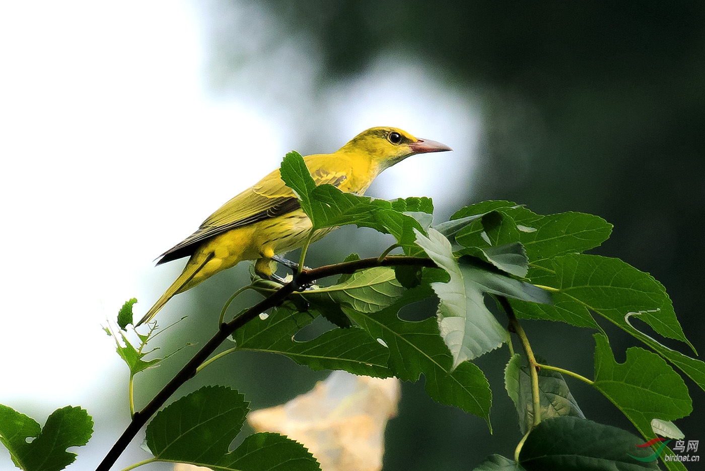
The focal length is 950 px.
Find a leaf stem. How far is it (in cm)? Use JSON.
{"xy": [529, 354], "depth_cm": 63.3}
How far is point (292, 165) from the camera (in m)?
0.664
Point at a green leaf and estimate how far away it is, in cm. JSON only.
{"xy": [604, 294], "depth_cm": 65.5}
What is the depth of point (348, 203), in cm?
65.2
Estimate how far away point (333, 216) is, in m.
0.666
